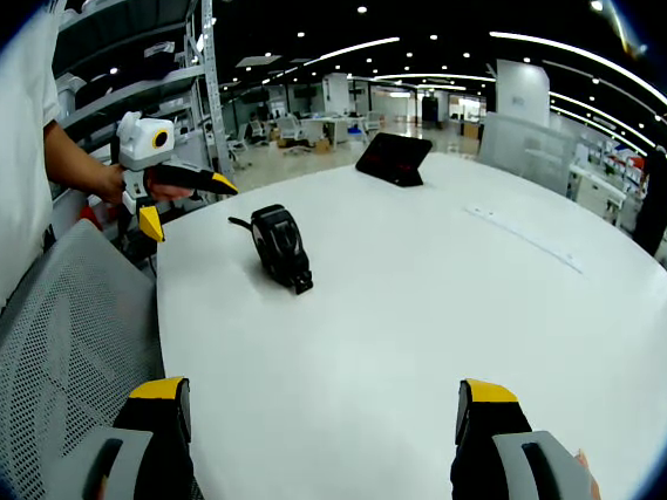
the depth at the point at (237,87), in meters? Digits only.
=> 4.486
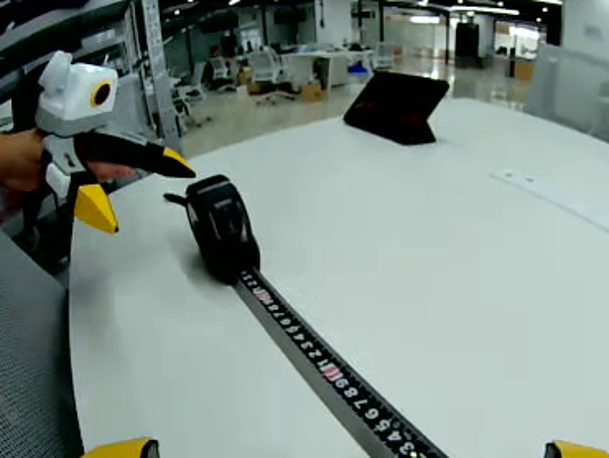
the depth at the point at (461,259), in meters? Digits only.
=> 0.310
